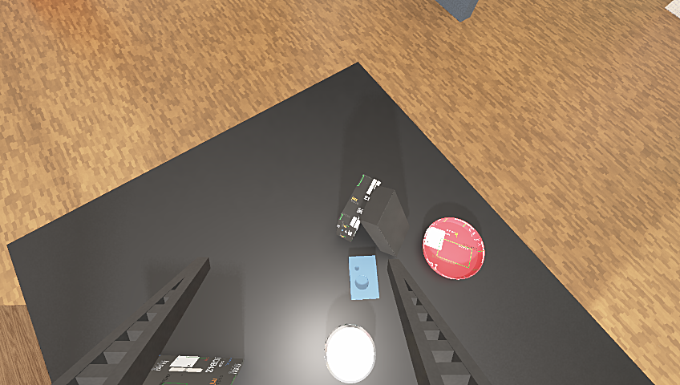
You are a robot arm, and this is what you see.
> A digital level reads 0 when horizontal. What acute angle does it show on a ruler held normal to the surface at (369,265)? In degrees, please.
around 90°
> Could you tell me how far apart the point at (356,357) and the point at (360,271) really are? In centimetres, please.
around 14 centimeters
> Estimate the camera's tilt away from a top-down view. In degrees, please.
around 21°
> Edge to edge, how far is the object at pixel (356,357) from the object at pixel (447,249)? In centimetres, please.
around 17 centimeters
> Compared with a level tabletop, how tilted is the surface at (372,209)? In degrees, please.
around 28°
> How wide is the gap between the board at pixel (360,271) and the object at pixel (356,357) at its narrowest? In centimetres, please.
around 4 centimeters
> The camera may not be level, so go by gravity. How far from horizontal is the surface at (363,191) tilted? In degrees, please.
around 0°
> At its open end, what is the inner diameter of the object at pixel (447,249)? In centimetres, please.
around 12 centimeters
